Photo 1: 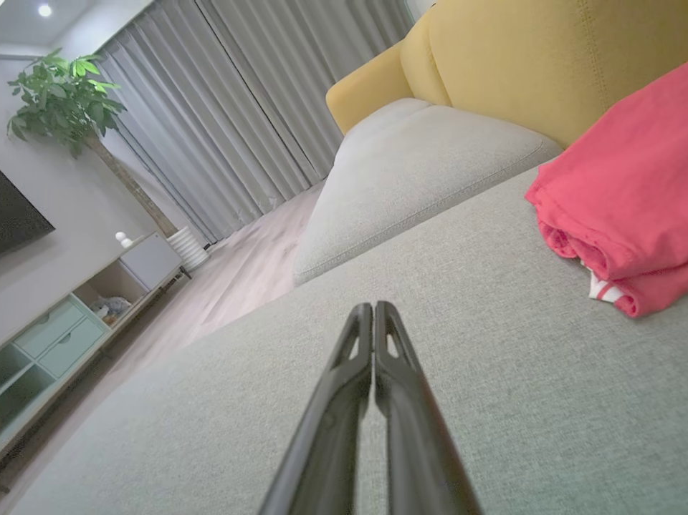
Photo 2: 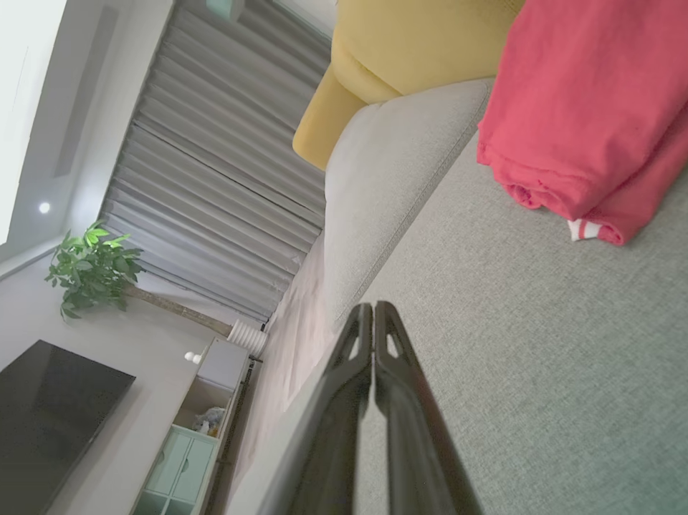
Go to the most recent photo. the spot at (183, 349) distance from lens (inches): 128.7
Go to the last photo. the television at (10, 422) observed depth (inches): 80.1
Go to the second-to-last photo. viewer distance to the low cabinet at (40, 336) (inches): 74.1
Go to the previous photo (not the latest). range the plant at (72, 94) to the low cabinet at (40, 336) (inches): 77.9
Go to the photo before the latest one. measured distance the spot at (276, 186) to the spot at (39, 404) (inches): 106.6
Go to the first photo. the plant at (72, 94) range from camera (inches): 112.4
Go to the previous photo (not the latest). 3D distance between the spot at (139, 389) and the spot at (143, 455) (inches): 8.0
